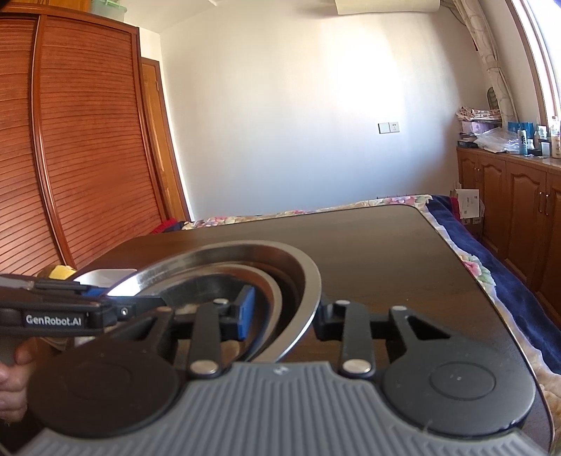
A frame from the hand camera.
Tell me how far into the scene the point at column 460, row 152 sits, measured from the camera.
Around 1.66 meters
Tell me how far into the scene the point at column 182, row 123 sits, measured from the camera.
Around 2.20 meters
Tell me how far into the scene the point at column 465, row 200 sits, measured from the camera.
Around 1.56 meters
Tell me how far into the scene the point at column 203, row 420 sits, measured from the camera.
Around 0.04 meters
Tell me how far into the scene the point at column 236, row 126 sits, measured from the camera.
Around 2.10 meters
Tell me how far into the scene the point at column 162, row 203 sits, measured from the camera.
Around 1.40 meters
